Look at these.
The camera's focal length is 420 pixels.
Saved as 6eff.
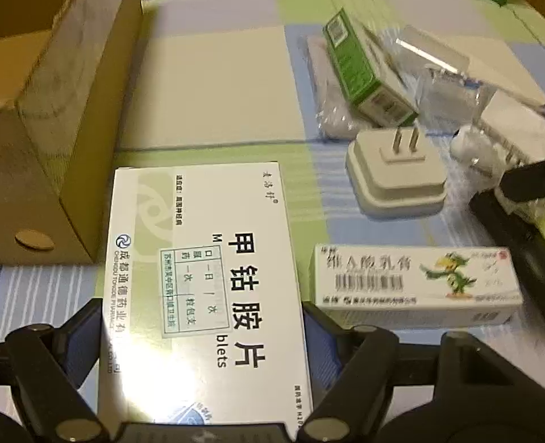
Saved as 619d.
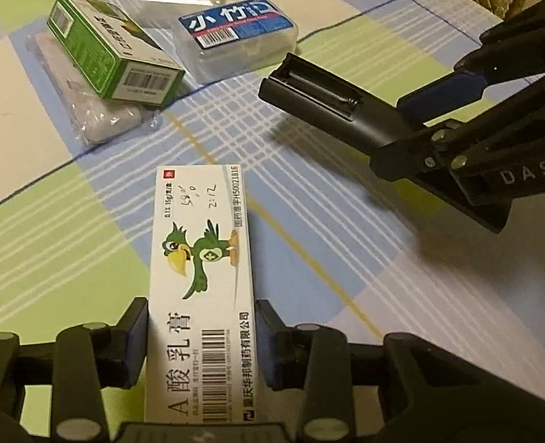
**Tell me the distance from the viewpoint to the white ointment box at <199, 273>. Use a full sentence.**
The camera sees the white ointment box at <199, 273> at a depth of 151 millimetres.

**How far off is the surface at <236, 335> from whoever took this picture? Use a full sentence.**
The distance from the camera to the surface at <236, 335> is 141 millimetres.

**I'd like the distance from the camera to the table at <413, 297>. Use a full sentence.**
The estimated depth of the table at <413, 297> from the camera is 220 millimetres.

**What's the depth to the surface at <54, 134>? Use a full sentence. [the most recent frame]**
The camera sees the surface at <54, 134> at a depth of 252 millimetres.

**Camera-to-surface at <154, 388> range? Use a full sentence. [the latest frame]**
From the lens, the surface at <154, 388> is about 127 millimetres away.

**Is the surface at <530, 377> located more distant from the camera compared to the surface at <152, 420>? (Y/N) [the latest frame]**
Y

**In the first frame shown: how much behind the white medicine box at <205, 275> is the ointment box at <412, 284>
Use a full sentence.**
Behind the white medicine box at <205, 275>, at a greater camera distance, sits the ointment box at <412, 284>, by 73 millimetres.

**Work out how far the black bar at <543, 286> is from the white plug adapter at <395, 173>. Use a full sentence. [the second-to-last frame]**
Measured point to point, the black bar at <543, 286> and the white plug adapter at <395, 173> are 128 millimetres apart.

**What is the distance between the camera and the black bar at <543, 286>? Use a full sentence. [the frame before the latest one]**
The distance between the lens and the black bar at <543, 286> is 236 millimetres.

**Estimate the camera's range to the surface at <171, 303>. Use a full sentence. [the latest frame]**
Relative to the camera, the surface at <171, 303> sits at a depth of 144 millimetres.

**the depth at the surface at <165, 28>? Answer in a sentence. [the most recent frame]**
The distance from the camera to the surface at <165, 28> comes out to 321 millimetres.

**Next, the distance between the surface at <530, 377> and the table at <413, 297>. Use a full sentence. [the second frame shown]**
In the real scene, the surface at <530, 377> and the table at <413, 297> are separated by 91 millimetres, point to point.

